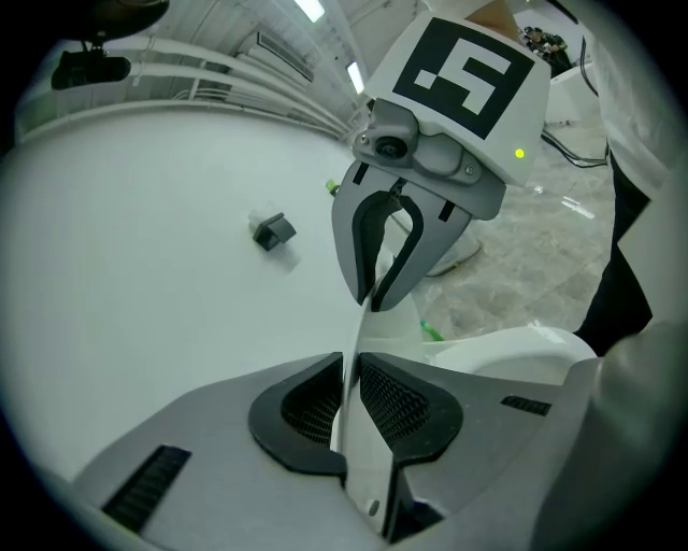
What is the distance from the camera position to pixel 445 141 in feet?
0.23

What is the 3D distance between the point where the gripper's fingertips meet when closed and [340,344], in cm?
70.8

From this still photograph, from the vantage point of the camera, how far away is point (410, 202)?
0.10 m

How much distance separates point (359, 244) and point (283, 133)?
7.836 ft

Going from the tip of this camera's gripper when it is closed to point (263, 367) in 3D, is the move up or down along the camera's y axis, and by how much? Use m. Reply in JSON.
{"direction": "down", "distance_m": 0.267}

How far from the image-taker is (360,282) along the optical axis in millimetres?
132

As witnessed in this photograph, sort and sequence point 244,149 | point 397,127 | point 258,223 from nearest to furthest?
1. point 397,127
2. point 258,223
3. point 244,149

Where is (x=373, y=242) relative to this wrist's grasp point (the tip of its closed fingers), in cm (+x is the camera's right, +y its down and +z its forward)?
(1.6, -8.2, 4.0)

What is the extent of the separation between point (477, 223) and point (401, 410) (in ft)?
5.65

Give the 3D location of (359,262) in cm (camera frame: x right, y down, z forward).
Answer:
(0.9, -0.9, 12.9)

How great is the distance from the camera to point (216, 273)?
505 millimetres

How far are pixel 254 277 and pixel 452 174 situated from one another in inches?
27.71

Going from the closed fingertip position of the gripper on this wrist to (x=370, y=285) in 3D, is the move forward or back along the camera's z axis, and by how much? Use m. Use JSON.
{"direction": "forward", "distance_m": 0.024}

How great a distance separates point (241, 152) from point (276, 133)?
3.021ft

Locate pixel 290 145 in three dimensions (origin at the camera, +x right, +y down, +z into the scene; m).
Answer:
(-0.658, -1.465, 1.526)

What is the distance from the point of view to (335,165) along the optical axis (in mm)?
2314

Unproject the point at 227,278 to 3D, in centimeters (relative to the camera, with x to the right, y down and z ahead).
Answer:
(-45.4, 1.7, 53.0)

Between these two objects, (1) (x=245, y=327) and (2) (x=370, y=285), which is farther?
(1) (x=245, y=327)

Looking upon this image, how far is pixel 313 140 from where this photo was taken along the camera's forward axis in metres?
2.27

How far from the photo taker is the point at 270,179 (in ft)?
3.26

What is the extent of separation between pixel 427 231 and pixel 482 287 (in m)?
1.09

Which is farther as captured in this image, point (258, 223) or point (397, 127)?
point (258, 223)

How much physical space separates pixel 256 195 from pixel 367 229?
0.99m

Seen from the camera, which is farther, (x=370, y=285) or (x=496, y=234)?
(x=496, y=234)

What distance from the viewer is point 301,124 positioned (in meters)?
2.12

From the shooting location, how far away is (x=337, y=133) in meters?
3.64

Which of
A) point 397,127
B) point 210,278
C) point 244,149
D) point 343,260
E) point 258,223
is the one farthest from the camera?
point 244,149
